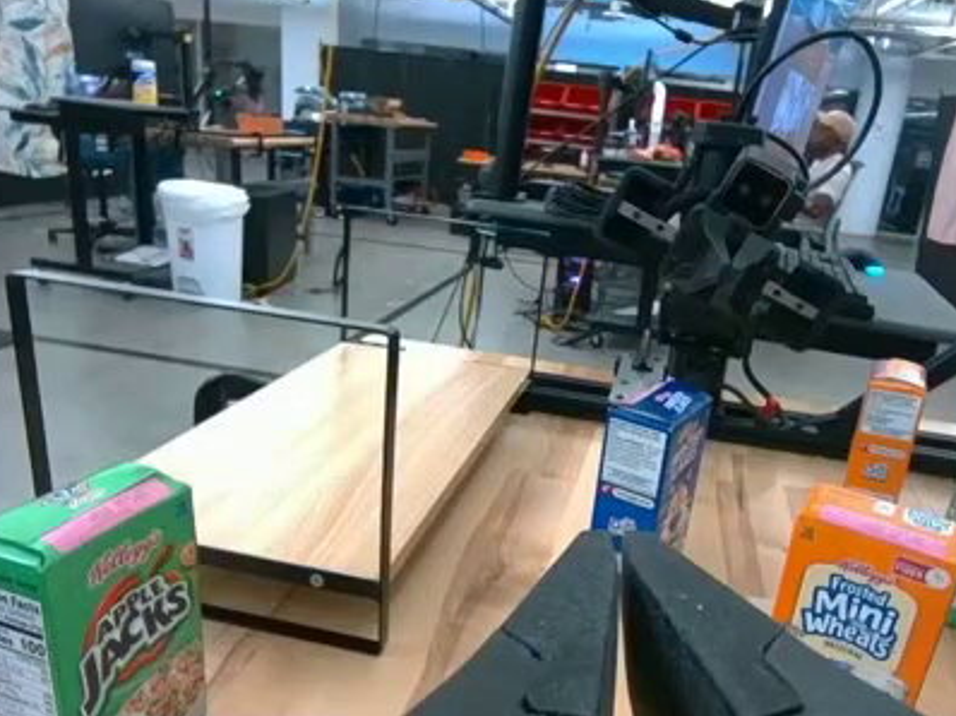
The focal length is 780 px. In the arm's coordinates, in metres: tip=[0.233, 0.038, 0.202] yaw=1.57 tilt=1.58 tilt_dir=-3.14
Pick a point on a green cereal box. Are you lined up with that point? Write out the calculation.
Green cereal box: pixel (78, 568)
Going straight down, the gripper lands: below the image
Offset right in the image ≈ -0.165 m
Offset up in the image ≈ 0.140 m
Image right, in the arm's axes = (cos(yaw), sin(yaw)) = (cos(1.57), sin(1.57)) = (0.001, 1.000)
Image up, in the arm's axes = (-sin(yaw), cos(yaw)) = (-1.000, 0.001)
Move = offset right × image right + offset up × image up = -0.165 × (0.001, 1.000) + 0.140 × (-1.000, 0.001) = (-0.140, -0.165) m
New position = tip + move = (0.233, 0.038) + (-0.140, -0.165) = (0.093, -0.127) m
Distance to move = √((-0.140)² + (-0.165)²) = 0.216 m
Lined up (within 0.02 m)? 0.216 ≥ 0.02, so no
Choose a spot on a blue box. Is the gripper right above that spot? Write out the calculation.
Blue box: pixel (654, 424)
Going straight down, the gripper lands: below the image
Offset right in the image ≈ 0.060 m
Offset up in the image ≈ 0.328 m
Image right, in the arm's axes = (cos(yaw), sin(yaw)) = (cos(1.57), sin(1.57)) = (0.001, 1.000)
Image up, in the arm's axes = (-sin(yaw), cos(yaw)) = (-1.000, 0.001)
Move = offset right × image right + offset up × image up = 0.060 × (0.001, 1.000) + 0.328 × (-1.000, 0.001) = (-0.328, 0.060) m
New position = tip + move = (0.233, 0.038) + (-0.328, 0.060) = (-0.095, 0.098) m
Distance to move = √((-0.328)² + 0.060²) = 0.333 m
Lined up (within 0.02 m)? 0.333 ≥ 0.02, so no
